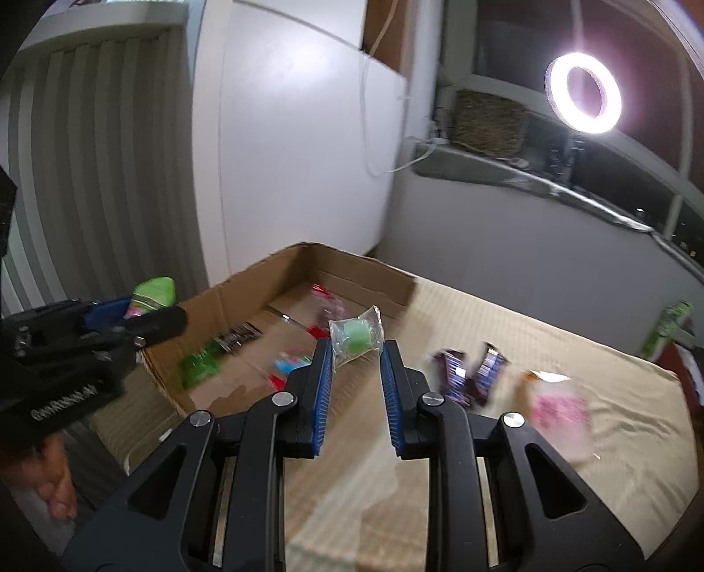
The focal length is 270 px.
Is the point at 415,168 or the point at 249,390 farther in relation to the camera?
the point at 415,168

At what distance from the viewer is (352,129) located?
0.478 m

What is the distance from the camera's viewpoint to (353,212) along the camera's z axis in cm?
61.3

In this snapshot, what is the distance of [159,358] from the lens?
19.4 cm

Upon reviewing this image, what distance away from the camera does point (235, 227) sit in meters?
0.312

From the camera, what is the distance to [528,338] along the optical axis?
0.311 m

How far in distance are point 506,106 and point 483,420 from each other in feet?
4.827

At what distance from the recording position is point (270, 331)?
11.17 inches

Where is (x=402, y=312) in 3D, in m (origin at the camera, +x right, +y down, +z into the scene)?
(0.058, 0.040, 0.316)

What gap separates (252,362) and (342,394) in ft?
0.305

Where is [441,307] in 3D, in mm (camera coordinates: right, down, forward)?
(120, 40, 356)

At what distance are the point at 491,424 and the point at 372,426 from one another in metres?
0.160

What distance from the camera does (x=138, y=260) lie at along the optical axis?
0.997 ft

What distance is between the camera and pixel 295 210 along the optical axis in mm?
422

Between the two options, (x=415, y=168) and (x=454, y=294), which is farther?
(x=415, y=168)

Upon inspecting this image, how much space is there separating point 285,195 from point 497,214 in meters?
0.585

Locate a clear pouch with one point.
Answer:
(357, 341)

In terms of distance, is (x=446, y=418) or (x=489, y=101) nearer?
(x=446, y=418)
